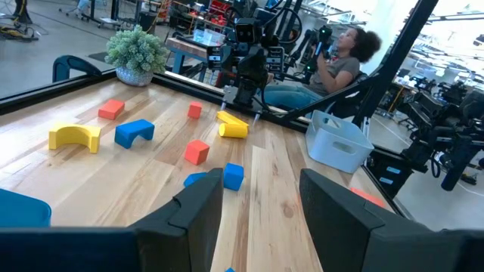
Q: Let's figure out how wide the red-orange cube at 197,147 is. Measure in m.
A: ~0.038 m
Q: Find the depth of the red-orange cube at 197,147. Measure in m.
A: ~0.427 m
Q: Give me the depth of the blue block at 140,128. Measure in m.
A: ~0.418 m
